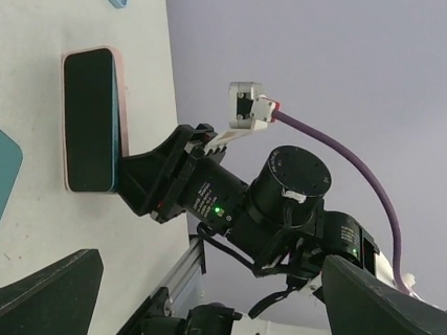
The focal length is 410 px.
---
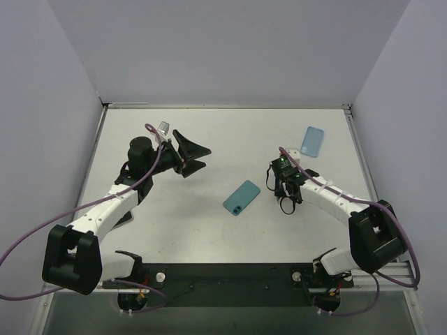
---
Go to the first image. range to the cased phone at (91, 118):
16.3 in
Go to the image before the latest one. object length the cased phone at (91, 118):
5.6 in
